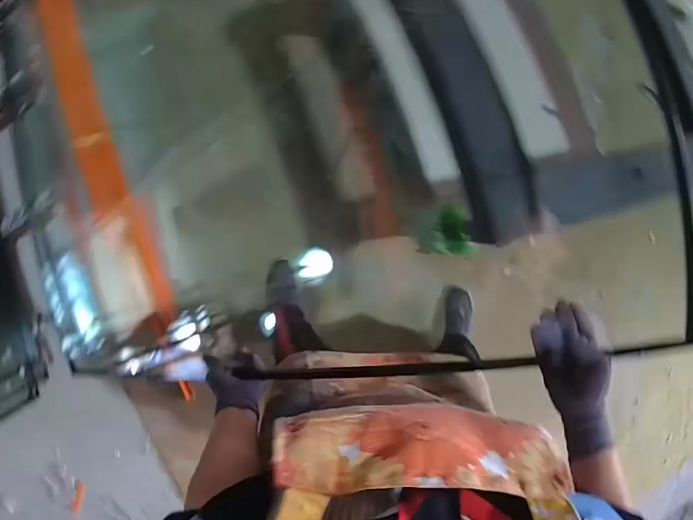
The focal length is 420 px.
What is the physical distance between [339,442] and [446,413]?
0.075 meters

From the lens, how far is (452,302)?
3.994 feet

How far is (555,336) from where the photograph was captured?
0.465 m

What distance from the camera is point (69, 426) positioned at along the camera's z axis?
115.6 centimetres

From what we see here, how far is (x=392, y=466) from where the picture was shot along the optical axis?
0.725 feet

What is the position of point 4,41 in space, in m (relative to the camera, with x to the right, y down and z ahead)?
(-1.047, -0.782, 0.900)

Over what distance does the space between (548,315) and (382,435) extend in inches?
13.00

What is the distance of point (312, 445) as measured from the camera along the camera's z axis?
0.793ft

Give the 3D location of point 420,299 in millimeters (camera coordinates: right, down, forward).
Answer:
(227, 116, 1263)

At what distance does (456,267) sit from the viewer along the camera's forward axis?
1276mm

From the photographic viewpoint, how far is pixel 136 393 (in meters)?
1.202

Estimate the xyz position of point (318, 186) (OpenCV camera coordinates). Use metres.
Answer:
(-0.081, -0.230, 1.298)

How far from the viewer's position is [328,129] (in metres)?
1.263

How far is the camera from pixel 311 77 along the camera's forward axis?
48.40 inches
